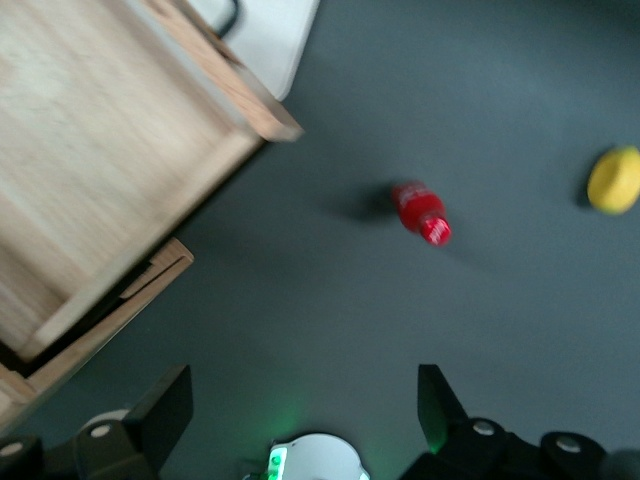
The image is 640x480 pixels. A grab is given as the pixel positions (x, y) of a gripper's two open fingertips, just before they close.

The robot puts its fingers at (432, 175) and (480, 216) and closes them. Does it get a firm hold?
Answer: No

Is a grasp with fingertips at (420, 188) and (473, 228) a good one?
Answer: No

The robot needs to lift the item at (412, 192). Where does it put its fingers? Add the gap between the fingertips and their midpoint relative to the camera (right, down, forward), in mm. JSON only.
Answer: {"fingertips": [[409, 236], [451, 212]], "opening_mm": 50, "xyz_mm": [110, -16, 402]}

